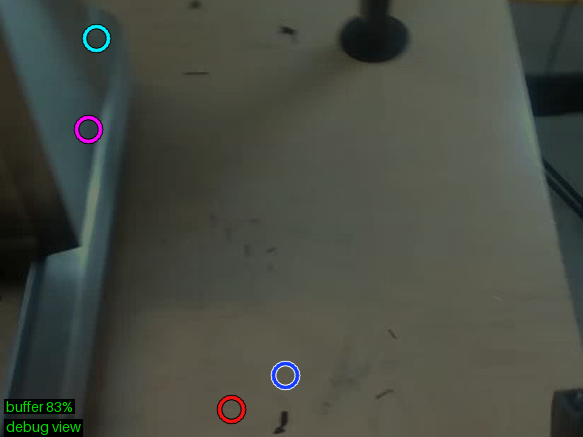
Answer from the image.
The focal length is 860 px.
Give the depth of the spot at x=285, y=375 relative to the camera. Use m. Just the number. 0.458
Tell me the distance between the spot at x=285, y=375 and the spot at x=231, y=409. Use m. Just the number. 0.034
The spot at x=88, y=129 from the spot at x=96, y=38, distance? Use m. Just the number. 0.083
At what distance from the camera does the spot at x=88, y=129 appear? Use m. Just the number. 0.475
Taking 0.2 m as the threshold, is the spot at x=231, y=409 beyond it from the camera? yes
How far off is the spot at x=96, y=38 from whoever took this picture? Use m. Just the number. 0.532
